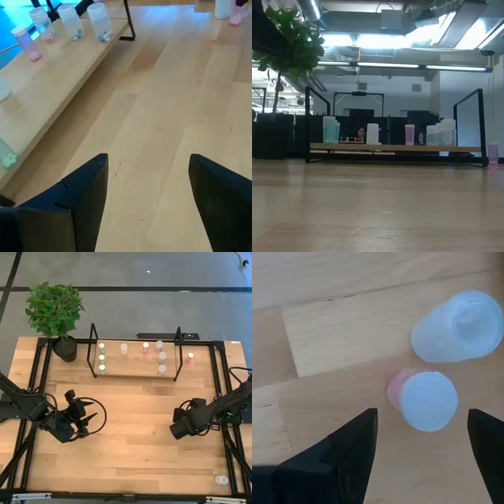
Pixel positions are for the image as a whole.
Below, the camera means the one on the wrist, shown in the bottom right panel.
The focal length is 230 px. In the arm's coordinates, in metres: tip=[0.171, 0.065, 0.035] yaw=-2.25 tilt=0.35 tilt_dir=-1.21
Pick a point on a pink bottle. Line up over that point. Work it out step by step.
Pink bottle: pixel (421, 398)
Going straight down, the gripper lands at: (426, 415)
Error right in the picture ≈ -0.005 m
Error up in the picture ≈ 0.010 m
Picture right, in the arm's axes = (cos(yaw), sin(yaw)) = (cos(-2.25), sin(-2.25)) = (-0.628, -0.778)
Picture up, in the arm's axes = (-sin(yaw), cos(yaw)) = (0.778, -0.628)
Move = error right · picture right + error up · picture up = -0.005 · (-0.628, -0.778) + 0.010 · (0.778, -0.628) = (0.011, -0.002) m
Goal = tip + move = (0.171, 0.065) + (0.011, -0.002) = (0.182, 0.063) m
Distance to move = √(0.011² + (-0.002)²) = 0.011 m
Lined up already (within 0.02 m)? 0.011 < 0.02, so yes
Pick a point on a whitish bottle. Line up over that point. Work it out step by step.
Whitish bottle: pixel (461, 325)
Going straight down, the gripper lands at: (426, 415)
Error right in the picture ≈ 0.014 m
Error up in the picture ≈ 0.041 m
Picture right, in the arm's axes = (cos(yaw), sin(yaw)) = (cos(-2.25), sin(-2.25)) = (-0.628, -0.778)
Picture up, in the arm's axes = (-sin(yaw), cos(yaw)) = (0.778, -0.628)
Move = error right · picture right + error up · picture up = 0.014 · (-0.628, -0.778) + 0.041 · (0.778, -0.628) = (0.023, -0.037) m
Goal = tip + move = (0.171, 0.065) + (0.023, -0.037) = (0.194, 0.028) m
Distance to move = √(0.023² + (-0.037)²) = 0.044 m
Lined up already (within 0.02 m)? 0.044 ≥ 0.02, so no
